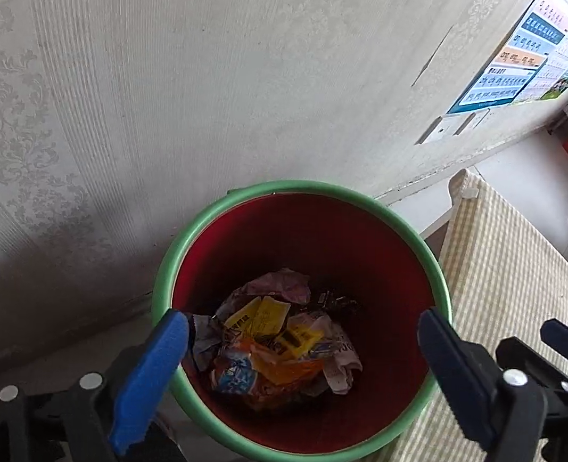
> How far is the spot at pixel (281, 406) from where the picture was taken?
Approximately 0.333 m
> From where this photo was taken, how far away is the spot at pixel (272, 442)?
Approximately 0.217 m
> What depth would a depth sensor at the camera report for the spot at pixel (210, 197)?
Approximately 0.416 m
> what is distance of the spot at pixel (331, 452) to the camera
Approximately 0.196 m
